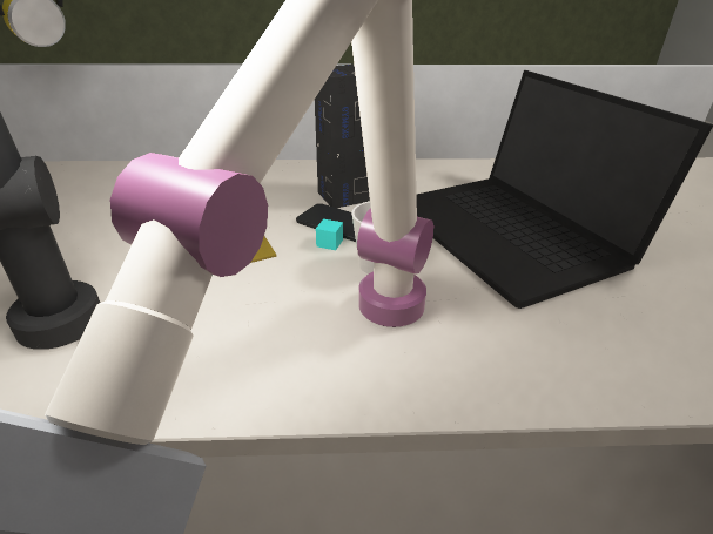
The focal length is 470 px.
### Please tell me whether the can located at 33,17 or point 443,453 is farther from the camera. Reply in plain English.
Between the can located at 33,17 and point 443,453, the one lying at greater depth is point 443,453.

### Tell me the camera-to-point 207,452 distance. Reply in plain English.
Looking through the camera, point 207,452 is about 18.1 inches away.

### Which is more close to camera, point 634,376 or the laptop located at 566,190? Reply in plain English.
Checking point 634,376 against the laptop located at 566,190, the one with less depth is point 634,376.

